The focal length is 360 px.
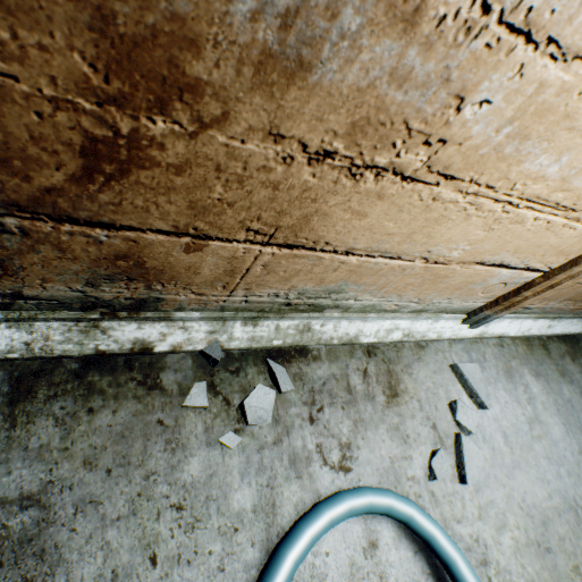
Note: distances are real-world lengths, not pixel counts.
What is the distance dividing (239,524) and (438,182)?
4.00 ft

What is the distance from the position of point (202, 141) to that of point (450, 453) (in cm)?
179

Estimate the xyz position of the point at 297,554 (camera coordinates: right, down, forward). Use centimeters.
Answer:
(2, 84, 115)

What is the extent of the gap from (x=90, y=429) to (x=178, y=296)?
502 millimetres

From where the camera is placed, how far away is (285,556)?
1132 millimetres

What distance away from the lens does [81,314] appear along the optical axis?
113 centimetres

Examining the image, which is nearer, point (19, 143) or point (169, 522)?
point (19, 143)

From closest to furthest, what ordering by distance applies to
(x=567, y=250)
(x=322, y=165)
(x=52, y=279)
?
(x=322, y=165) < (x=52, y=279) < (x=567, y=250)

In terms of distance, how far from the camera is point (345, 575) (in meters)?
1.27

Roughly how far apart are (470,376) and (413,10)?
190cm

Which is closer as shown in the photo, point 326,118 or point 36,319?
point 326,118

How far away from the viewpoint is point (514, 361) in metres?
2.36

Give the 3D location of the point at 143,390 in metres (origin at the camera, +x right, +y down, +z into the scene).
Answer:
(-0.52, 0.35, 1.26)

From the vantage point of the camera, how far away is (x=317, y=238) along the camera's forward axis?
1.04 m

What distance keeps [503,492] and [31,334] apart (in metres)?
2.15

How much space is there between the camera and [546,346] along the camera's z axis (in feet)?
8.60

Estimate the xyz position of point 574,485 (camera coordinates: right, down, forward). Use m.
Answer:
(1.61, 1.10, 2.05)

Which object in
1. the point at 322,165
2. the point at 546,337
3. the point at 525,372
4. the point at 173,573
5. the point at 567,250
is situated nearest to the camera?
the point at 322,165

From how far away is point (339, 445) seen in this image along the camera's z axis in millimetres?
1506

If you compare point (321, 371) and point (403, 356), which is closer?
point (321, 371)

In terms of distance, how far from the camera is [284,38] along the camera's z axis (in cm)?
54

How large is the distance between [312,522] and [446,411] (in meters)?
1.00

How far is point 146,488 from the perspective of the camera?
3.70 ft
